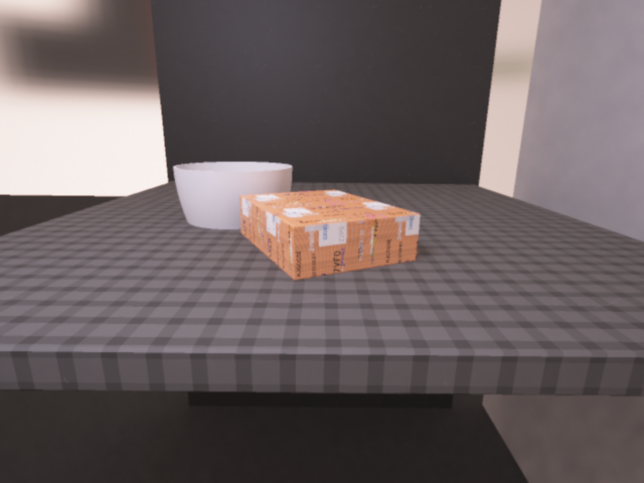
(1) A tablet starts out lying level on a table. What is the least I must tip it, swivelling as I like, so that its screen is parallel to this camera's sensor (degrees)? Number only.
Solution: 74
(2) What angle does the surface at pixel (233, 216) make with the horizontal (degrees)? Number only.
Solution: 76
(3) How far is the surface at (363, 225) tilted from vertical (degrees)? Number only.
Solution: 0
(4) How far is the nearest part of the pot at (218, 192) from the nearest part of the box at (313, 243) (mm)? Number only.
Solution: 12
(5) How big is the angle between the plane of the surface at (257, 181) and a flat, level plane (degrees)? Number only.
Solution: 87
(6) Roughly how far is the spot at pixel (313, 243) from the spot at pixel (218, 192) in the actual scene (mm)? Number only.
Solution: 203
